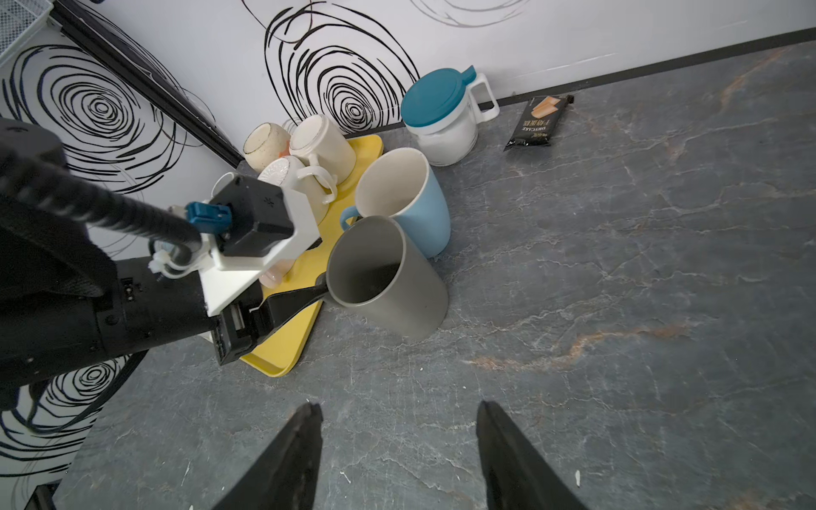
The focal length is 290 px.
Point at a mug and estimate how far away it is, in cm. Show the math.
Location: (398, 192)
Endpoints: (358, 182), (448, 212)
Span in pixels = sqrt((448 - 358)**2 + (212 - 182)**2) = 95 px
Real span ~ 10.0 cm
Depth = focal length * real span / span in pixels = 290 * 10.0 / 95 = 30.5 cm
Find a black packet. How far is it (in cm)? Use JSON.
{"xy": [542, 112], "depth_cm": 34.3}
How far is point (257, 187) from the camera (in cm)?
15.1
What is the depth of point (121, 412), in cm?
51.0
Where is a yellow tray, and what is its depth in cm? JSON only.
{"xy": [276, 355], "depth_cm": 39.1}
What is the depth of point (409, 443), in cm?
26.9
